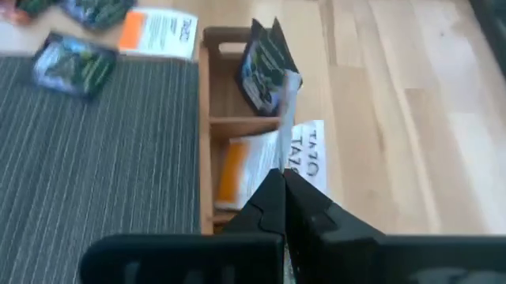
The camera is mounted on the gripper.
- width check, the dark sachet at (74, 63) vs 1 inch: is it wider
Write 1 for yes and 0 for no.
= 1
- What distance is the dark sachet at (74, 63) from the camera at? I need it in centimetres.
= 25.9
